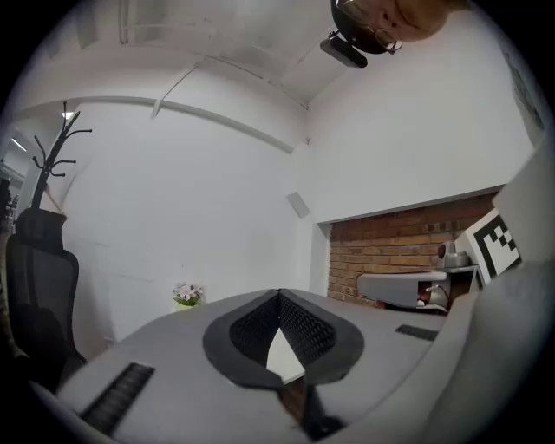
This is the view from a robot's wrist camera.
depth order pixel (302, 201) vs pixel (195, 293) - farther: Pixel (302, 201)
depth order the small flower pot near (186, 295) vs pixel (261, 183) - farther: Pixel (261, 183)
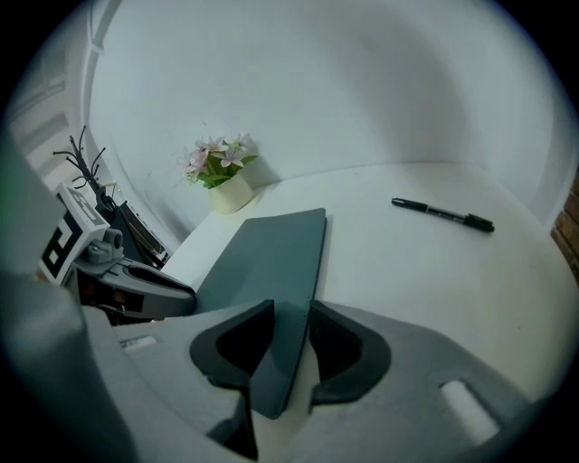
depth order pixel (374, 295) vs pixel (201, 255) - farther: Pixel (201, 255)
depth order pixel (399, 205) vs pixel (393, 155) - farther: Pixel (393, 155)
